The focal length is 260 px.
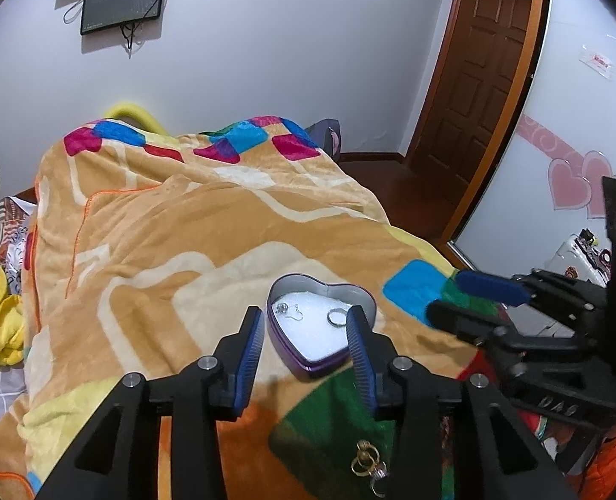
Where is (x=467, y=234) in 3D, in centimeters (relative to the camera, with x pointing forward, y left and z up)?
(113.2, -79.2, 7.7)

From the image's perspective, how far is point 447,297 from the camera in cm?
29.1

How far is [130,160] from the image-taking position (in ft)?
1.359

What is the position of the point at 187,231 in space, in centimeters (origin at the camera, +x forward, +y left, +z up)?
(28.2, 14.0, 2.2)

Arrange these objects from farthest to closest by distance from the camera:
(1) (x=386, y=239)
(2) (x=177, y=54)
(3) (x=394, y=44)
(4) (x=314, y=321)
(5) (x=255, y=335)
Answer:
(3) (x=394, y=44)
(2) (x=177, y=54)
(1) (x=386, y=239)
(4) (x=314, y=321)
(5) (x=255, y=335)

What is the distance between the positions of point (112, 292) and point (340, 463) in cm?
25.7

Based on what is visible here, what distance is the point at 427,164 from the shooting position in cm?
187.2

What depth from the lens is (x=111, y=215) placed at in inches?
13.44

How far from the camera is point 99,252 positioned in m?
0.290

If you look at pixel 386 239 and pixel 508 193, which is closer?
pixel 386 239

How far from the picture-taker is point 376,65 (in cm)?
139.7

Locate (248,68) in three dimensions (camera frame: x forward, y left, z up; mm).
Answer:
(1103, 311, 949)

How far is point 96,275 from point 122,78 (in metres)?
1.200

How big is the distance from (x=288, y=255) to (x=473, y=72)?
75.98 inches

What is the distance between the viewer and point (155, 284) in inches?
9.40

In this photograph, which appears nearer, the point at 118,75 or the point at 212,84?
the point at 118,75

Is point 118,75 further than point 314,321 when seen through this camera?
Yes

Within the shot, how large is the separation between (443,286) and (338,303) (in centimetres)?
15.7

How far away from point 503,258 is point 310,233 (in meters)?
1.087

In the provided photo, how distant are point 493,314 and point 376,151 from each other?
6.414 feet

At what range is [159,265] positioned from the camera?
0.831 ft

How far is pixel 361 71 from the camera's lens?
1.392 m

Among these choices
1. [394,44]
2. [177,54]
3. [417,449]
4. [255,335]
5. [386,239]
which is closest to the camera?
[417,449]
